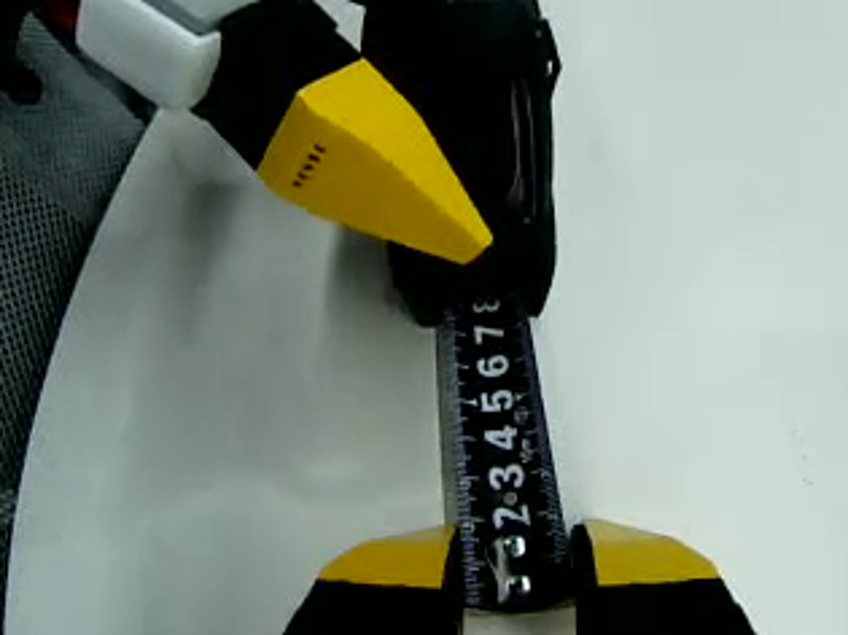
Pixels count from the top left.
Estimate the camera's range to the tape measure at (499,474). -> 121 mm
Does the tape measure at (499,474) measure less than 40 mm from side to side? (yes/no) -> yes
